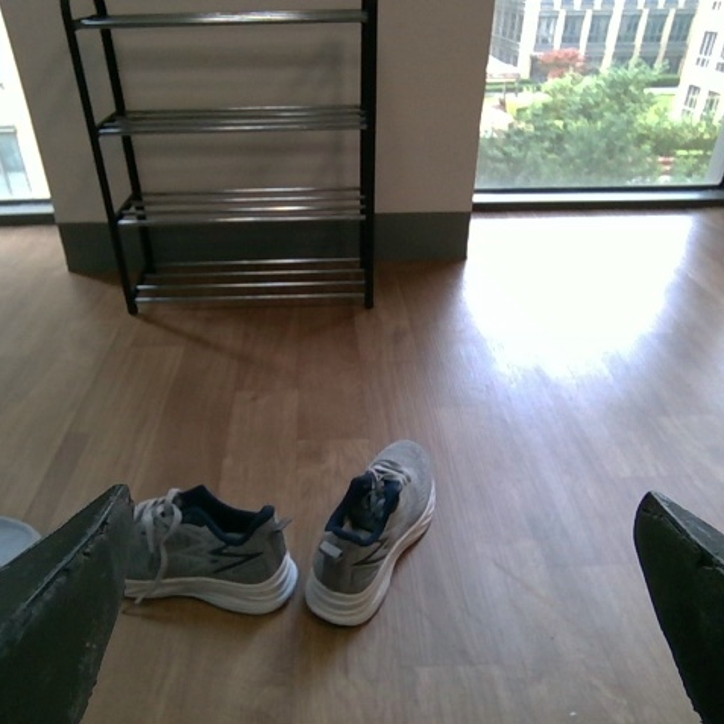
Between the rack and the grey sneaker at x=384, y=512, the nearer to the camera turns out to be the grey sneaker.
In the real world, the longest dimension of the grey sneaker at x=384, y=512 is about 241 millimeters.
